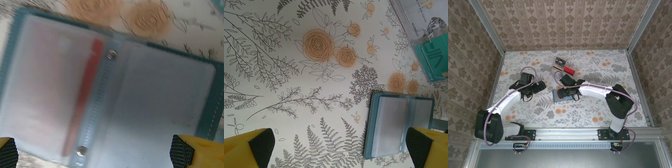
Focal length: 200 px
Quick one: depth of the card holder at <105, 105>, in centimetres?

It's roughly 13.2 centimetres from the lens.

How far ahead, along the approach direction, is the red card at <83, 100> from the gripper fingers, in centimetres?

Looks like 4.3 centimetres.

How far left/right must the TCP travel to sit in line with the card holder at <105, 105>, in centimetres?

Looks like 0.8 centimetres to the right.

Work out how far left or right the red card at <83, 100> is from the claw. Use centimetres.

Maybe 0.6 centimetres to the left.

